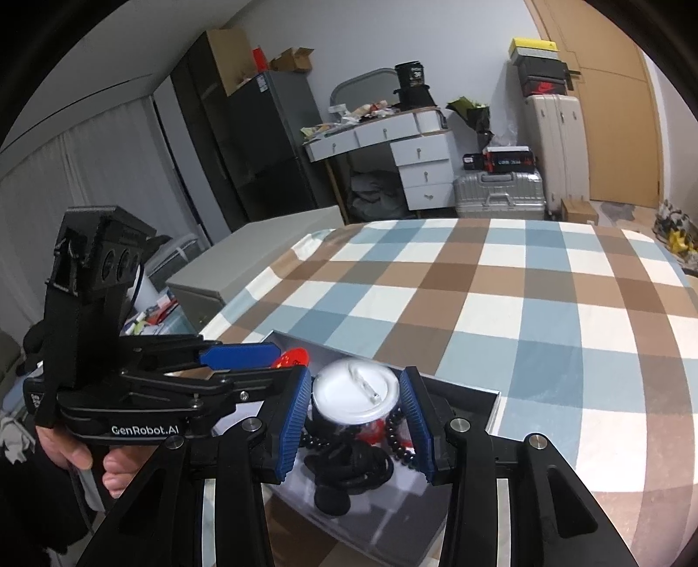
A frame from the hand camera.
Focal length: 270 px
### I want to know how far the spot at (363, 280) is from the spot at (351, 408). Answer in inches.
10.7

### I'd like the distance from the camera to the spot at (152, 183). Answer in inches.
90.1

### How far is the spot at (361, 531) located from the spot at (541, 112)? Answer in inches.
63.6

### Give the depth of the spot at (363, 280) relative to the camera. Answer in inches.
14.9

